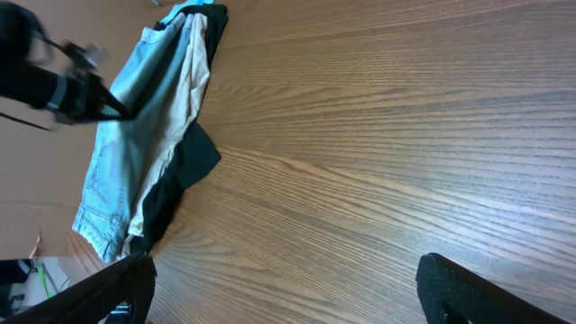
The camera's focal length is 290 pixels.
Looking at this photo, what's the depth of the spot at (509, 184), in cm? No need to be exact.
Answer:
29
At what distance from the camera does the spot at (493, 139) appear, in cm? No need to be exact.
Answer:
30
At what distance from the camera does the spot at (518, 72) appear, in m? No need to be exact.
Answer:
0.31
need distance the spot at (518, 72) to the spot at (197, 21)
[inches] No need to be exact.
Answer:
23
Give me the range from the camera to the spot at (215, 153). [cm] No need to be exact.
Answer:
55
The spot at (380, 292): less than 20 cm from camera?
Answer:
No.
